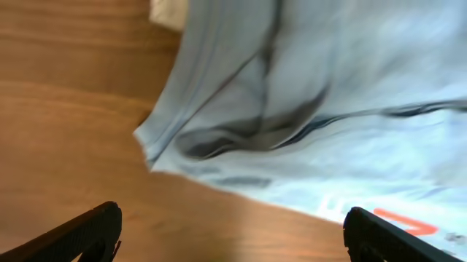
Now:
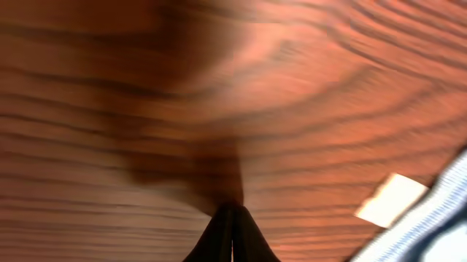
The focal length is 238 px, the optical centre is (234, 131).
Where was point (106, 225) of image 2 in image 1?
[92, 45]
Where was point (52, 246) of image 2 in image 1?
[74, 60]
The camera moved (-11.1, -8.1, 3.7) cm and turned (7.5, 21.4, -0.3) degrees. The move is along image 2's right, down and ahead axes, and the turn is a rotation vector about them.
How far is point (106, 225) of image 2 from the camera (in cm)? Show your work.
Match in image 1: (92, 45)
Lens distortion: small
Without the rotation = (92, 45) rotated by (-7.5, -21.4, 0.3) degrees = (-59, 52)
Shift in y = 52 − 225 = -173 px
Pixels from centre = 52 − 131 = -79 px
Depth = (focal length × move down − pixels from centre × move ahead) / shift = (238 × (-8.1) − (-79) × 3.7) / (-173) = (-1927.8 − (-292.3)) / (-173) = -1635.5 / (-173) = 9.5 cm
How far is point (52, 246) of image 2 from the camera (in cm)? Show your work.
Match in image 1: (74, 60)
Lens distortion: small
Without the rotation = (74, 60) rotated by (-7.5, -21.4, 0.3) degrees = (-97, 68)
Shift in y = 68 − 246 = -178 px
Pixels from centre = 68 − 131 = -63 px
Depth = (focal length × move down − pixels from centre × move ahead) / shift = (238 × (-8.1) − (-63) × 3.7) / (-178) = (-1927.8 − (-233.1)) / (-178) = -1694.7 / (-178) = 9.5 cm
